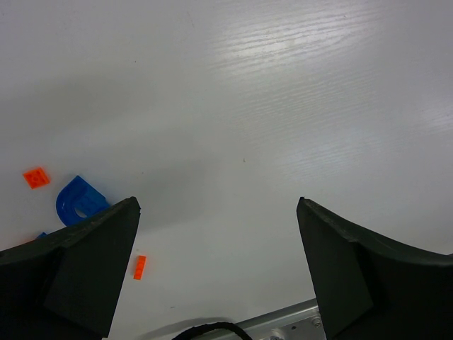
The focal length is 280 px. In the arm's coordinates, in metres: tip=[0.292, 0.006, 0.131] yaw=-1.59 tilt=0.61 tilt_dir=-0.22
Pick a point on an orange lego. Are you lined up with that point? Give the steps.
Orange lego: at (37, 178)
Spot straight below the gripper: (203, 154)
Error right in the image ≈ -0.152 m
Error up in the image ≈ -0.015 m
Image right, in the arm's axes = (cos(yaw), sin(yaw)) = (cos(-1.59), sin(-1.59)) = (-0.019, -1.000)
Image up, in the arm's axes = (-sin(yaw), cos(yaw)) = (1.000, -0.019)
Move = error right * image right + error up * image up = -0.152 * (-0.019, -1.000) + (-0.015) * (1.000, -0.019) = (-0.012, 0.152) m
Target = tip + move = (0.292, 0.006) + (-0.012, 0.152) = (0.280, 0.158) m
Distance to move = sqrt((-0.012)^2 + 0.152^2) = 0.152 m
Lined up (within 0.02 m)? 0.152 >= 0.02, so no
